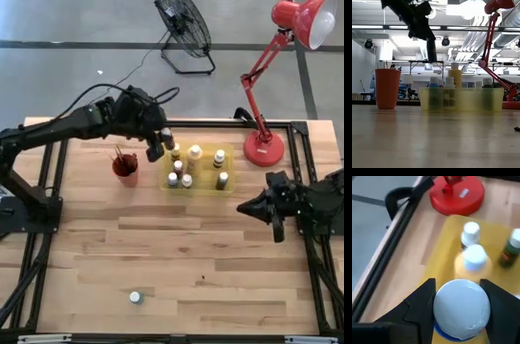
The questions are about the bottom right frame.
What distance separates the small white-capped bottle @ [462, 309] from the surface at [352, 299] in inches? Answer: approx. 13.2 inches
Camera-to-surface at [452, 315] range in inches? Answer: approx. 3.1 inches
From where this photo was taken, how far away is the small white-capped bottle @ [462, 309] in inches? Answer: approx. 3.1 inches
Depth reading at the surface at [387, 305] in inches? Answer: approx. 14.1 inches
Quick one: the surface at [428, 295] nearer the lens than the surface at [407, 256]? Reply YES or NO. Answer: YES
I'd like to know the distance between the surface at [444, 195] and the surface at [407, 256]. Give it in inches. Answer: approx. 7.2 inches
